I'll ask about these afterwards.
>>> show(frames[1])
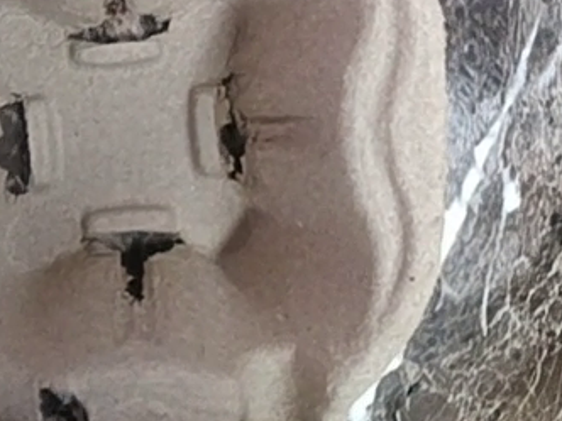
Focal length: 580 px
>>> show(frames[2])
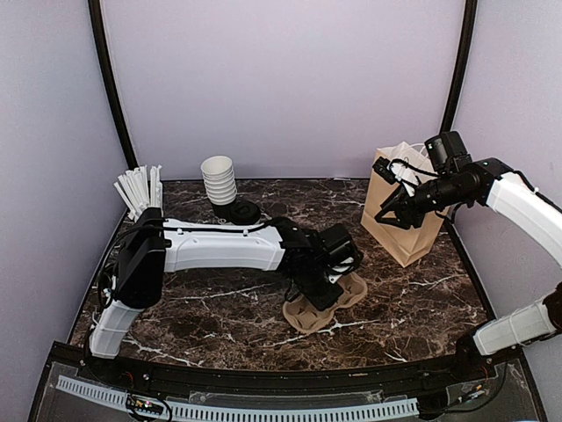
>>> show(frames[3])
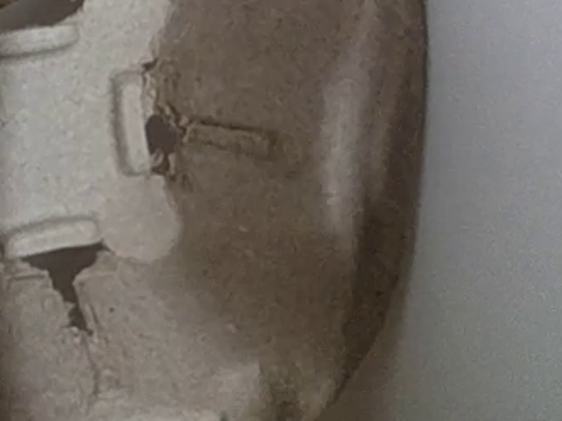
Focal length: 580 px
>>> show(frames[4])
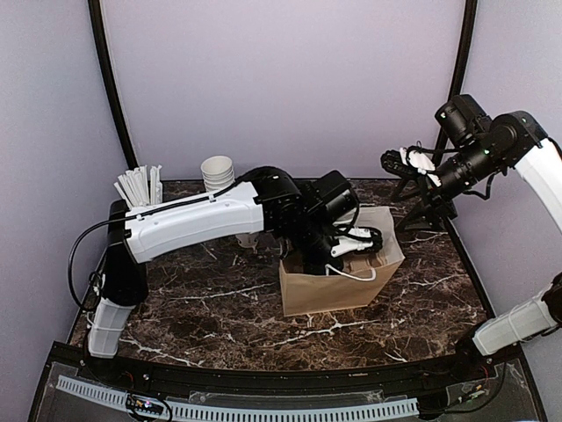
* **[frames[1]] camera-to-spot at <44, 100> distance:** 10.5 cm
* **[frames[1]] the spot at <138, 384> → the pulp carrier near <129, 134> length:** 5.1 cm
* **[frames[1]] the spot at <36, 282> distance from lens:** 10.1 cm
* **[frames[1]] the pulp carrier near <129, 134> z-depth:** 11.1 cm
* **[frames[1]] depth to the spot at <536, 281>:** 15.6 cm
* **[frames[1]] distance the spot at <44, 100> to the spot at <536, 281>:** 13.6 cm
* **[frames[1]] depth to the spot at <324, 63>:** 9.4 cm
